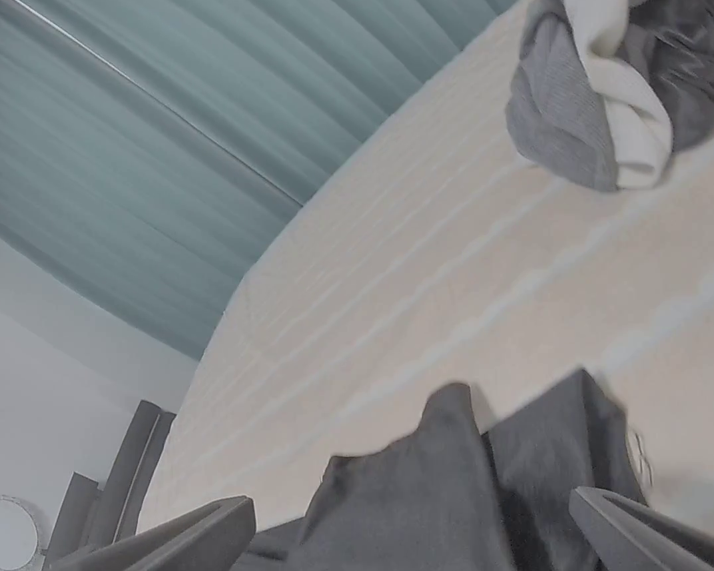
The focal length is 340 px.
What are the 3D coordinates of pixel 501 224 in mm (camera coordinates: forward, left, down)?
(269, -118, -52)

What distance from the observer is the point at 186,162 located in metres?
1.587

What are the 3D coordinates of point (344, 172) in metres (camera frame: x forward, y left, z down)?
(1.053, 0.043, -0.345)

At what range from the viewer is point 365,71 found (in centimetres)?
129.9

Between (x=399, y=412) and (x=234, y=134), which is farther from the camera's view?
(x=234, y=134)

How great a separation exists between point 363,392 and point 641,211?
0.249m

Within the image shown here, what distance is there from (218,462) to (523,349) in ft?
1.697

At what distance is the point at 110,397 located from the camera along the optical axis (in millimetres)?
2095

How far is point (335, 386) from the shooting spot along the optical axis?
0.335 meters

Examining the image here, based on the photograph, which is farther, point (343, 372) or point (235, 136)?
point (235, 136)

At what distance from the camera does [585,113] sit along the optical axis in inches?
7.19

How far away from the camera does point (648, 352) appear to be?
0.402 ft

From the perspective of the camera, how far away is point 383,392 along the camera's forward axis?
0.267m

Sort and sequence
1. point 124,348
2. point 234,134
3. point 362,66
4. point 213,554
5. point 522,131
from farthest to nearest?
point 124,348 > point 234,134 > point 362,66 > point 522,131 > point 213,554

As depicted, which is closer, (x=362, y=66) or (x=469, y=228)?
(x=469, y=228)

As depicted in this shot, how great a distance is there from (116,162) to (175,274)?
2.411 ft

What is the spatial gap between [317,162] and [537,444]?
1.593m

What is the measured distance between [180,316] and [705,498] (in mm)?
2577

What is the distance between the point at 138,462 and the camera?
1.883 meters

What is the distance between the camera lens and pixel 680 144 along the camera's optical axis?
15.5cm

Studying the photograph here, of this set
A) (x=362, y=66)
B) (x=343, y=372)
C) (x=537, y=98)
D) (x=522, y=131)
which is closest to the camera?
(x=537, y=98)

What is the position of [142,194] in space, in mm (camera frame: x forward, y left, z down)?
(1701, 1142, -496)

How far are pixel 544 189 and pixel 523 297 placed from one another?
10.6cm
